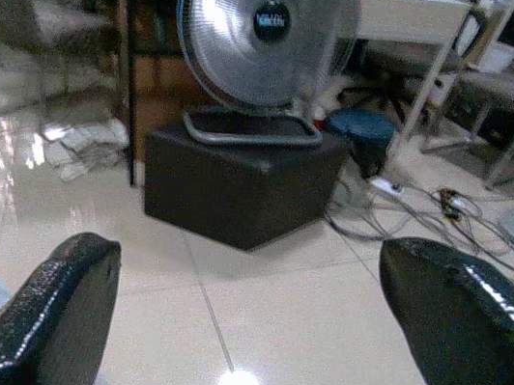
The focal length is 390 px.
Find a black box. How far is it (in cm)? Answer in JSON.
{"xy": [240, 196], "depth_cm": 104.9}
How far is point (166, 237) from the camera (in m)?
1.16
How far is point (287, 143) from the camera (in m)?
1.07
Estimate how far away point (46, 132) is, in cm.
153.4
